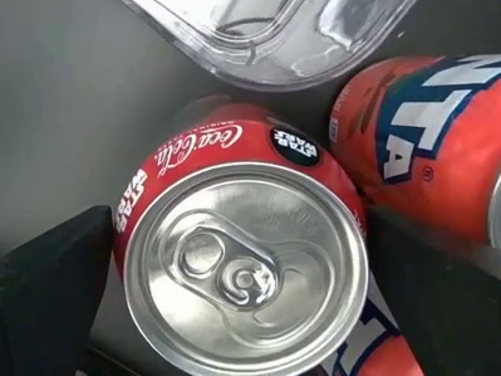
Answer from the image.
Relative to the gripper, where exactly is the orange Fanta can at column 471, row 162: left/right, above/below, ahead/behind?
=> right by 52 mm; up by 22 mm; back by 11 mm
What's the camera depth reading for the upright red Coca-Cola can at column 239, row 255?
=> about 92 mm
